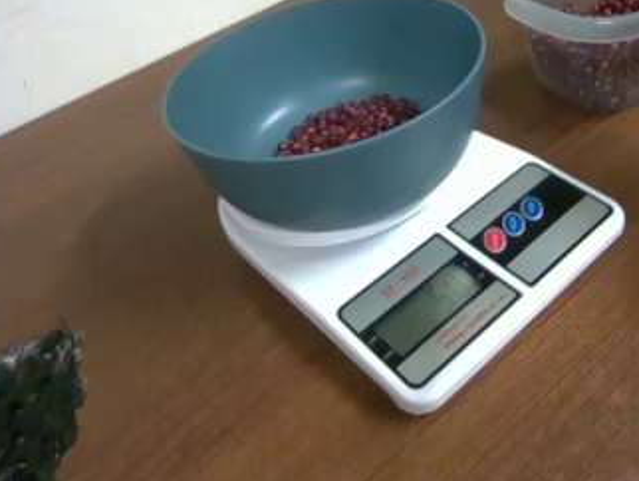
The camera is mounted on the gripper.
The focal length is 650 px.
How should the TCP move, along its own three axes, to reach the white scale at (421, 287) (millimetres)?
right 15 mm / down 122 mm / forward 175 mm
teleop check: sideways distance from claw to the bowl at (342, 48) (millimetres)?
left 31 mm
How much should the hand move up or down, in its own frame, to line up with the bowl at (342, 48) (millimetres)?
down 51 mm
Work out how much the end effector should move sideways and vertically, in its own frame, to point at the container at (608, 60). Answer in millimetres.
right 132 mm / down 52 mm
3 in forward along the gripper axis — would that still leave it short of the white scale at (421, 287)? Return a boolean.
true
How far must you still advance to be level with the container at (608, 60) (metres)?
0.304 m
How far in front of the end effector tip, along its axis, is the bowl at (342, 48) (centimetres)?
32.5 cm
